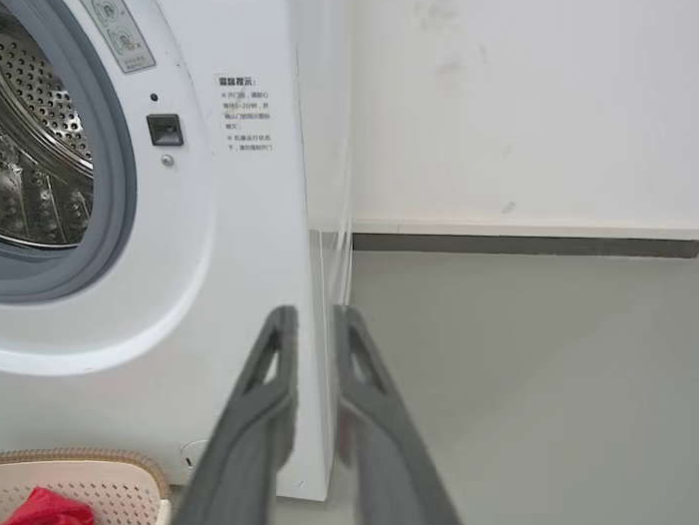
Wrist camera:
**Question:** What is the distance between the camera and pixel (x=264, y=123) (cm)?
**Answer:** 31.6

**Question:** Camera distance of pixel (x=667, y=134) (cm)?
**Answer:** 90.5

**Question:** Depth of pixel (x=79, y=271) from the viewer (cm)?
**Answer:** 42.2

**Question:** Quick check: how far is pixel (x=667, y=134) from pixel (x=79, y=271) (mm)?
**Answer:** 959

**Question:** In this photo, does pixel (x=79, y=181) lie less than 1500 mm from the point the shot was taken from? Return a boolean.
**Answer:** True

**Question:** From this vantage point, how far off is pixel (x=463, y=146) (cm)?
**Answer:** 94.6

